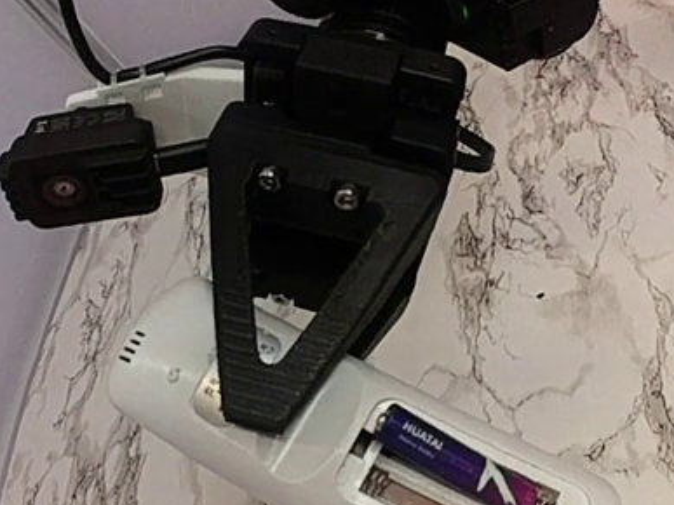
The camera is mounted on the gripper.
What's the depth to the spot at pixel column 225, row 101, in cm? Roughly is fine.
Its depth is about 19 cm.
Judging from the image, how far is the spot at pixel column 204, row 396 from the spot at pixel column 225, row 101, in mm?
My estimate is 98 mm.
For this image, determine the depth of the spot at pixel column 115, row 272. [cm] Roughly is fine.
The camera is 62 cm from the spot at pixel column 115, row 272.
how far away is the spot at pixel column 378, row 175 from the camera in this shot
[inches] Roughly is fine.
Around 6 in.
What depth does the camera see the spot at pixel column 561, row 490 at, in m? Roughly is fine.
Depth: 0.13 m.
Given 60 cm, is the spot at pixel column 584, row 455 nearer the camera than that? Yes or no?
Yes.
